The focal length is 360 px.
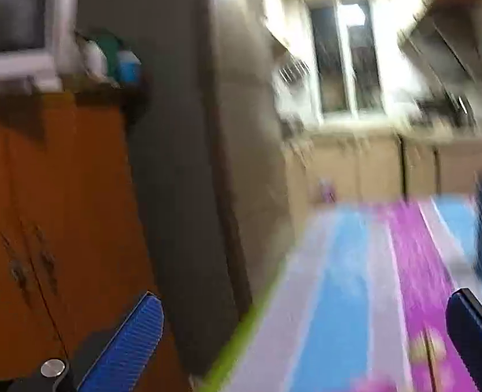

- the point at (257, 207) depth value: 1.125 meters.
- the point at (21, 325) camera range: 0.549 meters.
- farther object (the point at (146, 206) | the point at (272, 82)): The point at (272, 82).
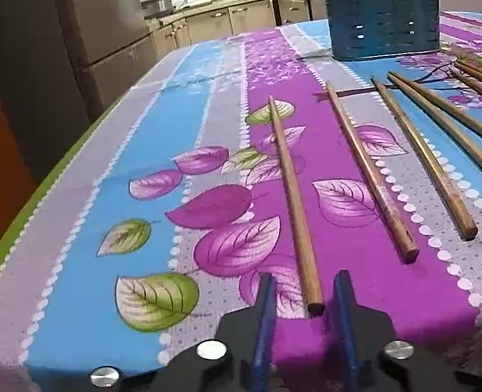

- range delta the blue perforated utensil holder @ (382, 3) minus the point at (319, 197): 0.161 meters.
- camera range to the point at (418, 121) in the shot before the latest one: 2.315 meters.
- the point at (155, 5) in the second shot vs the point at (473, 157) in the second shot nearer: The point at (473, 157) in the second shot.
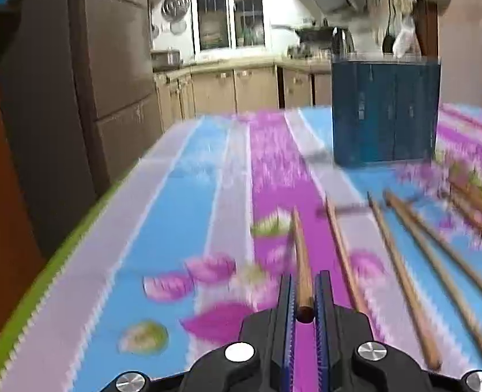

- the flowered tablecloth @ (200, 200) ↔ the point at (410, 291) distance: 0.253 meters.
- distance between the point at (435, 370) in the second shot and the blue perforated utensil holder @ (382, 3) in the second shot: 0.403 meters.
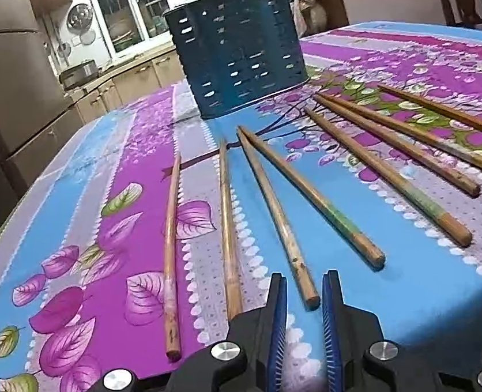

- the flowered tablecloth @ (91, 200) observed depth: 0.338 meters.
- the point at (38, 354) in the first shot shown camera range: 0.575 meters.
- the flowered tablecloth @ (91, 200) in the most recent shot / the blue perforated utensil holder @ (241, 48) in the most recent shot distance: 0.235 meters.
